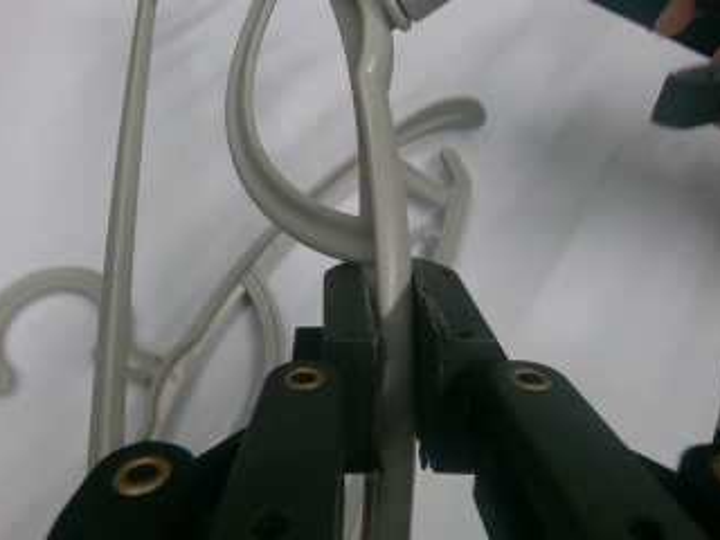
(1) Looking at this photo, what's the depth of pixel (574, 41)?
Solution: Looks like 375 mm.
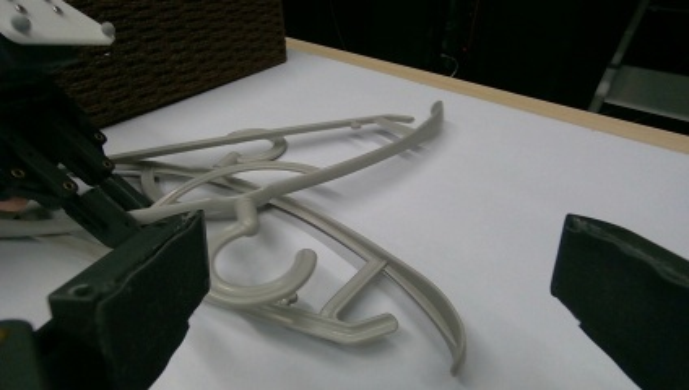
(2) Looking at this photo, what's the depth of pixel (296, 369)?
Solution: Looks like 175 mm.
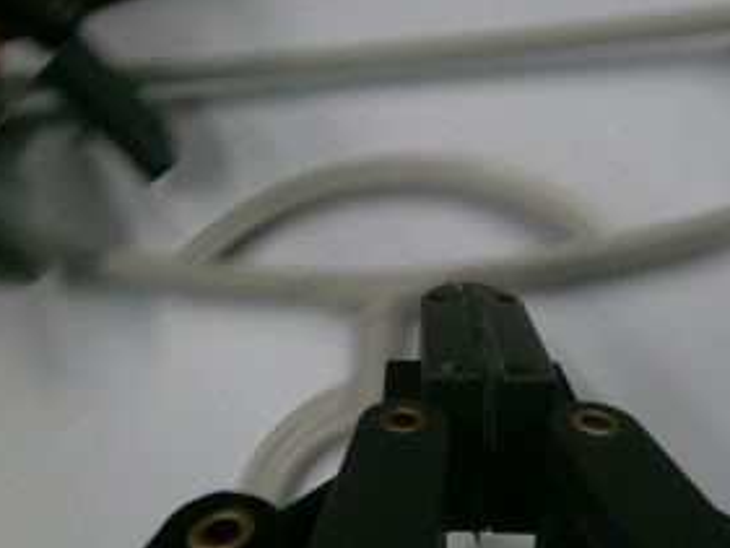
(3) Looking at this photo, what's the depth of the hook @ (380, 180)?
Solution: Looks like 186 mm.
